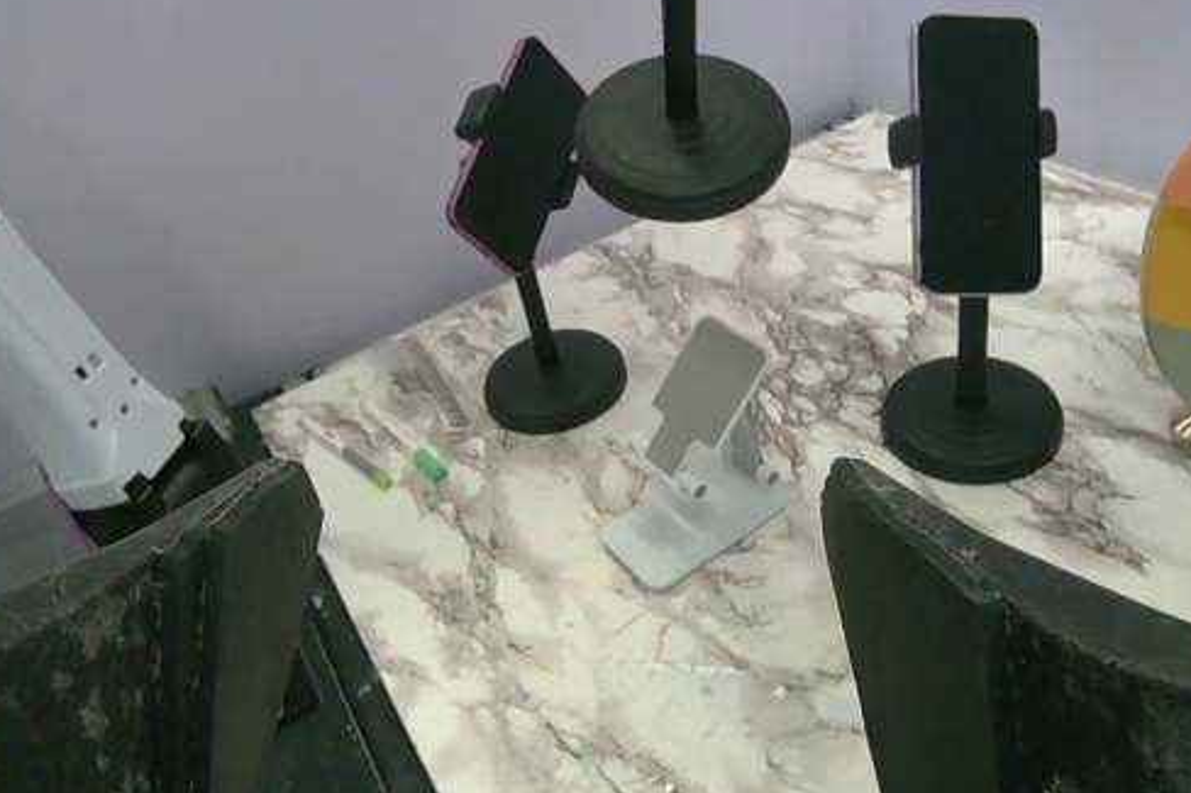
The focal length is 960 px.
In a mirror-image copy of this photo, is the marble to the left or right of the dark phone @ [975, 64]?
Right
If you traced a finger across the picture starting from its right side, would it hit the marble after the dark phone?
Yes
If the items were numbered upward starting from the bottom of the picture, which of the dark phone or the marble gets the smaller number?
The marble
